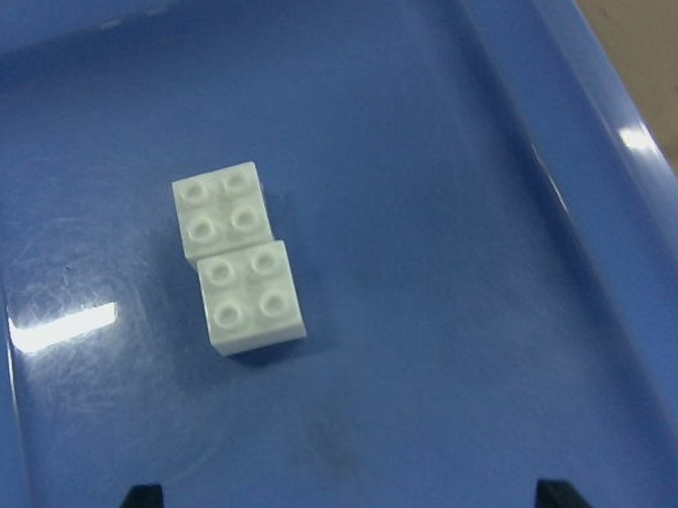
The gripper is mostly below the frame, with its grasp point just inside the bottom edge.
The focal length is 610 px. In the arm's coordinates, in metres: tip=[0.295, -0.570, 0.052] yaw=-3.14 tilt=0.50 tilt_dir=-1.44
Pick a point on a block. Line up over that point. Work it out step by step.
Block: pixel (250, 300)
Going straight down, the gripper lands at: (347, 502)
Gap right in the image ≈ -0.030 m
Gap up in the image ≈ 0.065 m
Image right, in the arm's axes = (cos(yaw), sin(yaw)) = (cos(-3.14), sin(-3.14)) = (-1.000, -0.002)
Image up, in the arm's axes = (-sin(yaw), cos(yaw)) = (0.002, -1.000)
Move = gap right * image right + gap up * image up = -0.030 * (-1.000, -0.002) + 0.065 * (0.002, -1.000) = (0.030, -0.065) m
New position = tip + move = (0.295, -0.570) + (0.030, -0.065) = (0.325, -0.635) m
Distance to move = sqrt(0.030^2 + (-0.065)^2) = 0.072 m
Lined up already (within 0.02 m)? 0.072 >= 0.02, so no
